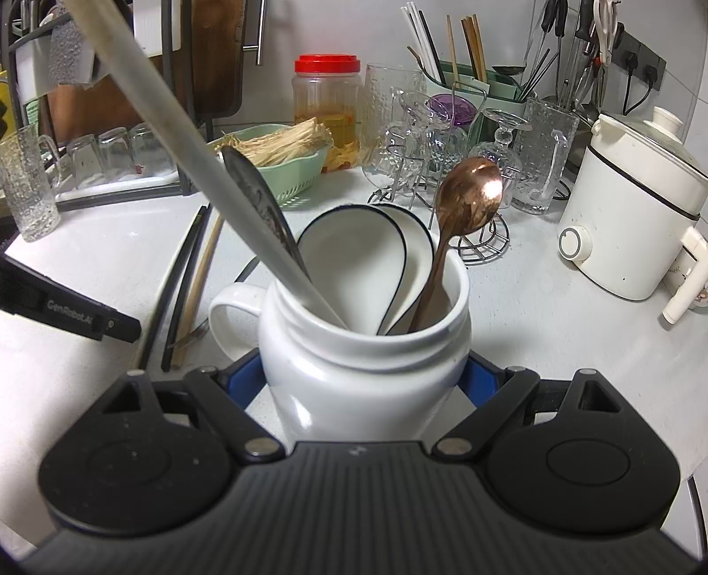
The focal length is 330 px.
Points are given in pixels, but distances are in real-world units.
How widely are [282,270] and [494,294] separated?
0.828 feet

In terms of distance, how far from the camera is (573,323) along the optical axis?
265 mm

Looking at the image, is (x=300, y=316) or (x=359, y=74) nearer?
(x=300, y=316)

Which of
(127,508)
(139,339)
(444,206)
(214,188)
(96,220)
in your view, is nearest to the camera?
(127,508)

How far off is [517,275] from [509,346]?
0.329ft

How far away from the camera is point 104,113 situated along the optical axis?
35.1cm

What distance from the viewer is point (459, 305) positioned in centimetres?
9.4

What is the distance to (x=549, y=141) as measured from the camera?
32.9cm

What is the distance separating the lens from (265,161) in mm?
346

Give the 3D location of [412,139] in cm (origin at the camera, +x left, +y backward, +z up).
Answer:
(-5.8, -32.8, 14.1)

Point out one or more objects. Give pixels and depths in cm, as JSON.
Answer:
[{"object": "white mug", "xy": [367, 367], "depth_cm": 8.8}]

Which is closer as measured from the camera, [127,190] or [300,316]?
[300,316]

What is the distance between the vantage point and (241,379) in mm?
101

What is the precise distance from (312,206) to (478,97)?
266 millimetres

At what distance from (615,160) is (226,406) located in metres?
0.370

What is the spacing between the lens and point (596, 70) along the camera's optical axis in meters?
0.344

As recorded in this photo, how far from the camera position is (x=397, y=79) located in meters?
0.374

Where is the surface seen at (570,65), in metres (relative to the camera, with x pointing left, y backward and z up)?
(-0.347, -0.374, 0.339)
